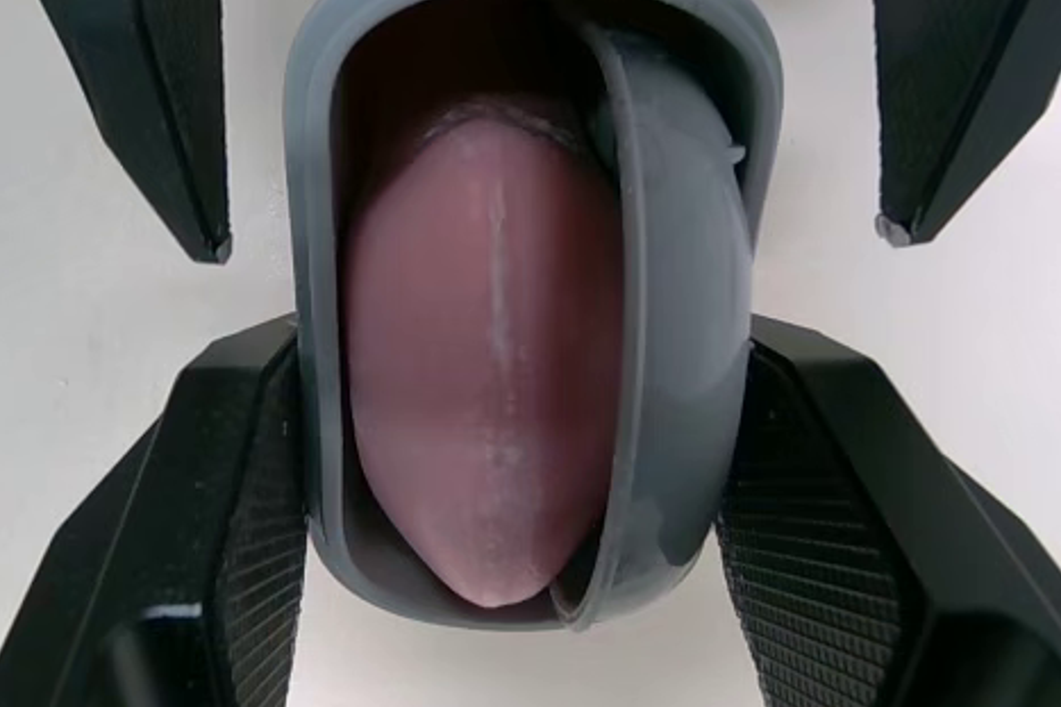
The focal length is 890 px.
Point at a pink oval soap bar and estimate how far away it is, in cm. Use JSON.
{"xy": [482, 260], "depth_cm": 6.8}
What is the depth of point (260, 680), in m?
0.07
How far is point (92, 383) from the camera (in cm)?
12.5
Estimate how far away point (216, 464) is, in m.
0.07
